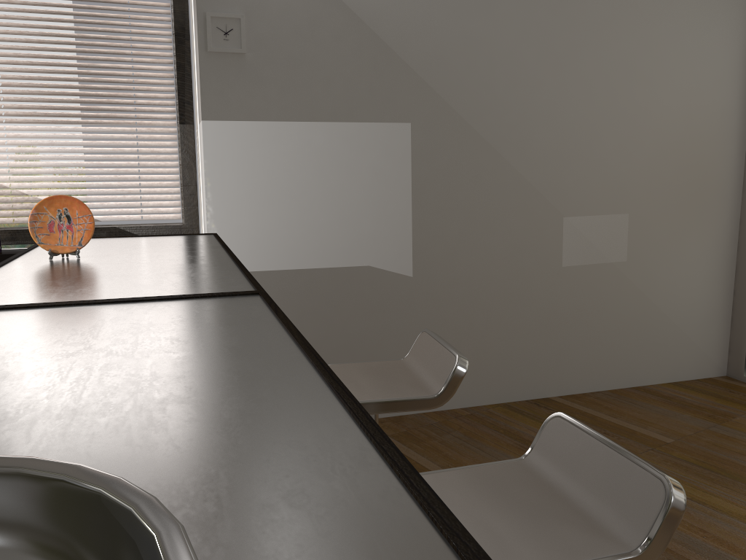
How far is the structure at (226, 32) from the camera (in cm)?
312.8
